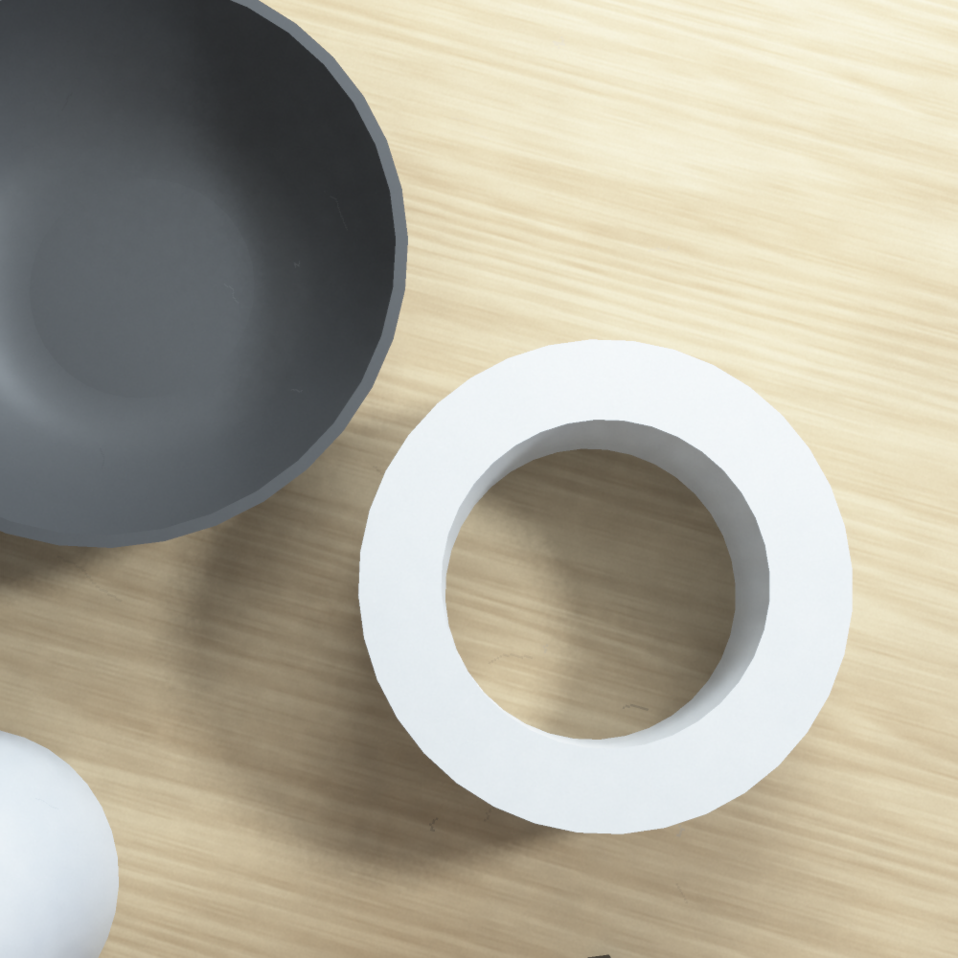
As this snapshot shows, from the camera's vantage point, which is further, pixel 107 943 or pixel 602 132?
pixel 602 132

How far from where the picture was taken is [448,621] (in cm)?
40.4

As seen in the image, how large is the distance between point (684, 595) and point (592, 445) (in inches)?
1.81

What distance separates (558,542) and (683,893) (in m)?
0.095

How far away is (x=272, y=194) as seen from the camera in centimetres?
41.1

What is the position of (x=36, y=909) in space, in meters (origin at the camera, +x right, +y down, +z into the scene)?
(-0.092, 0.090, 0.323)

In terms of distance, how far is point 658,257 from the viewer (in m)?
0.416

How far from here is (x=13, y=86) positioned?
400 mm

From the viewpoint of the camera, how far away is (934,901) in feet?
1.297

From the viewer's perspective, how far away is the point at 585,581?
1.330ft

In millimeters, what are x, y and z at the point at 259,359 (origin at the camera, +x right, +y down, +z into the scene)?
(-58, -31, 408)

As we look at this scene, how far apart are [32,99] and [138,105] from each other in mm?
27

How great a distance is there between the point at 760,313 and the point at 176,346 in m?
0.155

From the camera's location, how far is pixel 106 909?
15.14 inches

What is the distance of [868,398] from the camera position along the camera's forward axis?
0.411 metres

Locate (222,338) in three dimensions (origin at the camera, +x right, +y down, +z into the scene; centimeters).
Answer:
(-6.8, -3.7, 40.9)

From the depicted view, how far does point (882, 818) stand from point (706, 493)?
95 mm

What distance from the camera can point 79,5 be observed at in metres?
0.389

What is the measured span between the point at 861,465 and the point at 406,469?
5.03 inches
